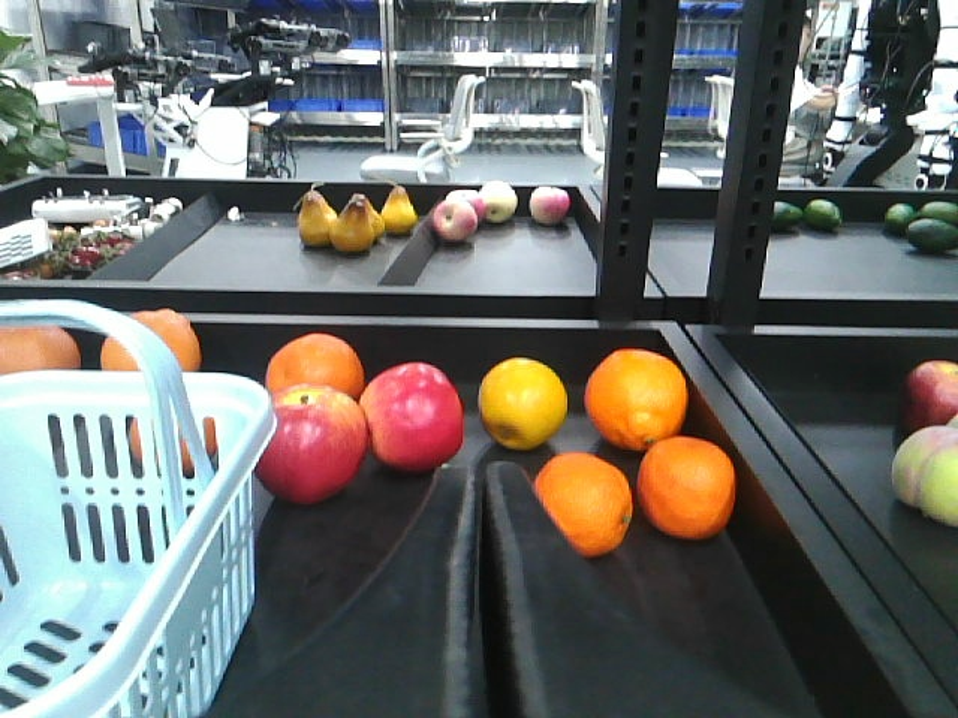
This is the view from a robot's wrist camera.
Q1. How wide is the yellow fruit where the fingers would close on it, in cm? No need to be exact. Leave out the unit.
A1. 8

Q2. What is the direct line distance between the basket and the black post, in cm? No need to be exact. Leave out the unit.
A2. 59

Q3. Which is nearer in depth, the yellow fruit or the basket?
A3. basket

